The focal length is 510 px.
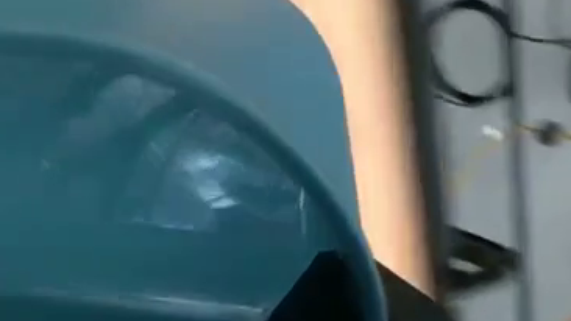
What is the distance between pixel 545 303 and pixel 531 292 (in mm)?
113

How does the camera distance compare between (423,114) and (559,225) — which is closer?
(423,114)

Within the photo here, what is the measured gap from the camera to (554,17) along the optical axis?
5.549 feet

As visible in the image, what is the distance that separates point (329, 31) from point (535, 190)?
1.688 m

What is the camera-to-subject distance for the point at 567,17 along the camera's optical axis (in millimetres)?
1722

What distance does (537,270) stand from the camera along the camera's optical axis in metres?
1.833

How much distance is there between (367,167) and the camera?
351 millimetres

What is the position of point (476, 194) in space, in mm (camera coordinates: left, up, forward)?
(-633, -112, 1653)

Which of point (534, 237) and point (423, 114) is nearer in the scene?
point (423, 114)

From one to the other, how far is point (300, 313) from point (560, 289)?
219.4 cm

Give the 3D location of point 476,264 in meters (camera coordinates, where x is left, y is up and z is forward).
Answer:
(-0.152, -0.083, 0.395)

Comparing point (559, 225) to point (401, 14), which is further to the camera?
point (559, 225)

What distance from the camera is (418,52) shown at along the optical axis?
0.340 meters

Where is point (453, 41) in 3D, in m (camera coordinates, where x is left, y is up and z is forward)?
(-0.484, 0.343, 1.456)

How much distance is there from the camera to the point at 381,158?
0.355 meters

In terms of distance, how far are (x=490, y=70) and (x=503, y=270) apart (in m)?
1.290

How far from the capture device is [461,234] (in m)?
0.390

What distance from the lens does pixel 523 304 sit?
1851 mm

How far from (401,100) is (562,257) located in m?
1.877

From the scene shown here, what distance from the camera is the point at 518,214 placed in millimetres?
1760

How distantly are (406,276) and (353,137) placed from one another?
0.124 meters
